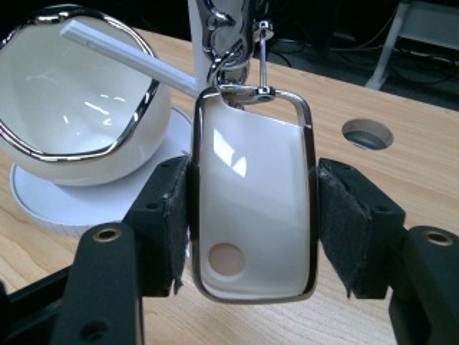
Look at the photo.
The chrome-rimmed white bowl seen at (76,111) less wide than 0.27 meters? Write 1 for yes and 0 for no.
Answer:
1
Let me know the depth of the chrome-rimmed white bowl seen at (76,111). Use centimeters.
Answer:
27.6 centimeters
